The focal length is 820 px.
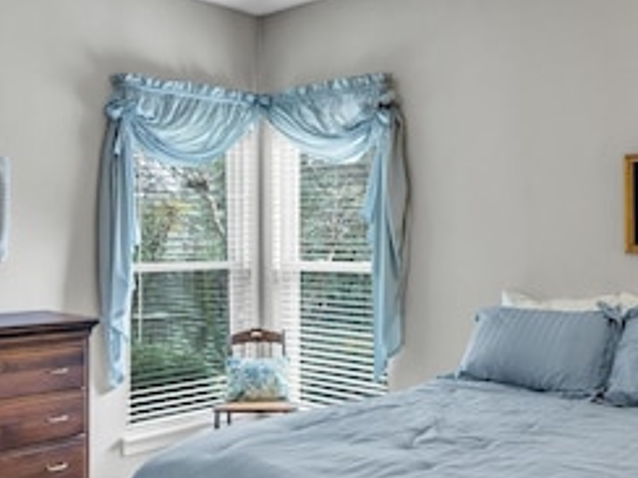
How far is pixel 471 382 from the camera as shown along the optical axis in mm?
3346

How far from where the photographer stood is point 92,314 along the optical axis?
14.1 ft

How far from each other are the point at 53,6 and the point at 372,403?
8.51 feet

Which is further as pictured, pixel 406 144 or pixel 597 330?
pixel 406 144

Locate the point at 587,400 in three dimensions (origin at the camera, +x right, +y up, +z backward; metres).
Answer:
(0.99, -0.60, -2.99)

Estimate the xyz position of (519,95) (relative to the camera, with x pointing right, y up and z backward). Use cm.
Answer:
(95, 68, -390)

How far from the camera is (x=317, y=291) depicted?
484 centimetres

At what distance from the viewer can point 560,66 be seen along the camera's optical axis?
3760mm

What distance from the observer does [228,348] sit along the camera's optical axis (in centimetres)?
496

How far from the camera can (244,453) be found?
2278mm

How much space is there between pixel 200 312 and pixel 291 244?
682 millimetres

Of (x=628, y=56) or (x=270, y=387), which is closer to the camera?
(x=628, y=56)

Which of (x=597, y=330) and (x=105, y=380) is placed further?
(x=105, y=380)

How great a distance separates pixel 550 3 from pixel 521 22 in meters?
0.16

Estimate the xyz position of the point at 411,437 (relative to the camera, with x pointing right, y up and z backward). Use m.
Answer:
(0.29, -0.61, -2.49)

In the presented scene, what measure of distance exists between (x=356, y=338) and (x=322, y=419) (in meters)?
1.93

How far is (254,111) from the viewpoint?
16.2ft

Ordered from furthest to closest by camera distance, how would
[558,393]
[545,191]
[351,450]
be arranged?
[545,191] > [558,393] > [351,450]

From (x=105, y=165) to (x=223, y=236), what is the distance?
3.06 ft

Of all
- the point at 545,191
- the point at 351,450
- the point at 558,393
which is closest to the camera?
the point at 351,450

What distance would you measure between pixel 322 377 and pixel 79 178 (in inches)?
69.7

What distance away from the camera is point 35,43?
407 cm

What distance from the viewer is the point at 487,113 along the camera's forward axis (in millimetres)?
4011
